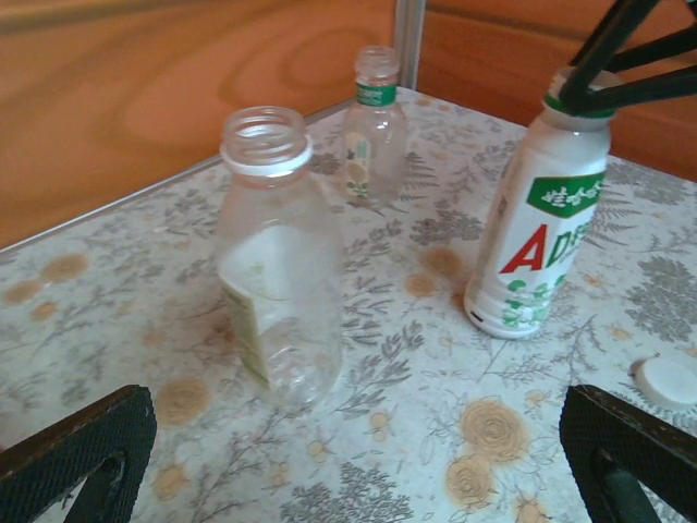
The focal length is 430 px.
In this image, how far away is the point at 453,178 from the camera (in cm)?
53.4

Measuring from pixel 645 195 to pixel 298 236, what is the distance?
0.497m

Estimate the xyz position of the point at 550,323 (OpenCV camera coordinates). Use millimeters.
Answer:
(172, 53, 361)

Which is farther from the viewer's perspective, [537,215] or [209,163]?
[209,163]

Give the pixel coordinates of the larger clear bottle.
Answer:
(277, 262)

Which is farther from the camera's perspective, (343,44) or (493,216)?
(343,44)

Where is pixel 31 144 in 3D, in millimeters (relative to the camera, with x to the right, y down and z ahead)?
(-327, -119, 432)

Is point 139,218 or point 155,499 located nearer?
point 155,499

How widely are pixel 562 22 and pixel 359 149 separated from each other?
1.315 ft

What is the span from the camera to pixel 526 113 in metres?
0.687

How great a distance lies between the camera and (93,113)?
0.462m

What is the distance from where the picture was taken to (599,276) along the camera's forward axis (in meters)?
0.405

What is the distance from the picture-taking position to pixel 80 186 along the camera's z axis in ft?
1.593

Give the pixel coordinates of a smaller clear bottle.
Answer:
[376, 130]

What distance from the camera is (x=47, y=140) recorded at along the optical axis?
1.447 ft

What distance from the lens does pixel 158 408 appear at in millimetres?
298

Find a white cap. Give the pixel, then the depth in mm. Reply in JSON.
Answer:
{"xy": [667, 381], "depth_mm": 308}

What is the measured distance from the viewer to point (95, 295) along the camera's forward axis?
37.7cm

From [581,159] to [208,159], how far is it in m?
0.469

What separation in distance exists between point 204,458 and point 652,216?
517mm
